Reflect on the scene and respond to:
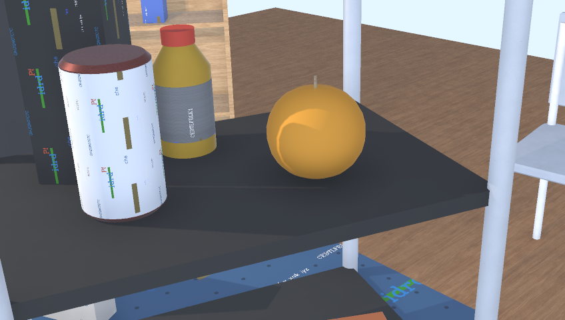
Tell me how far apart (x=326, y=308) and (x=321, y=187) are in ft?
0.833

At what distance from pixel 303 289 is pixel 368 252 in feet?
5.878

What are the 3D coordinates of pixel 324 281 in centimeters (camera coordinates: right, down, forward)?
(5.0, 14.5, 82.4)

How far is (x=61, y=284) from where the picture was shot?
1.470ft

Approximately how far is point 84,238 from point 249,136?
0.221m

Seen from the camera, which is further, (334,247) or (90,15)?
(334,247)

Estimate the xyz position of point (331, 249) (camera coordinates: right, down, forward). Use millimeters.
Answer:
(65, 118, 916)

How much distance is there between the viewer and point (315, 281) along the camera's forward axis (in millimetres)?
825

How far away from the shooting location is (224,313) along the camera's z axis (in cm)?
77.2

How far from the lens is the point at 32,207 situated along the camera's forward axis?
54.9cm

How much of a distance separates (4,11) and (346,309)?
71.2 centimetres

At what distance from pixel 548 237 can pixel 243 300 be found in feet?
6.938

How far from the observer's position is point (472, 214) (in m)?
2.810

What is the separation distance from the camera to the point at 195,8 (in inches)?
90.32

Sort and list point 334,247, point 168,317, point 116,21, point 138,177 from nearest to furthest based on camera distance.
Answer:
point 138,177 < point 116,21 < point 168,317 < point 334,247

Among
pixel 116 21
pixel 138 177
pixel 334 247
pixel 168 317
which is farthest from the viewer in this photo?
pixel 334 247

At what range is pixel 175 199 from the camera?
55.5cm

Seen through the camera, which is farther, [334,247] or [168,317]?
[334,247]

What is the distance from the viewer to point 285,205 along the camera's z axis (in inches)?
21.25

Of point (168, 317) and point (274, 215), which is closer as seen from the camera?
point (274, 215)

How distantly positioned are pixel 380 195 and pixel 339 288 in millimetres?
288

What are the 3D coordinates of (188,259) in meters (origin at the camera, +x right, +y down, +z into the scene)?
(-0.064, 0.067, 0.471)

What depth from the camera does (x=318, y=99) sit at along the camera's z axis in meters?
0.545
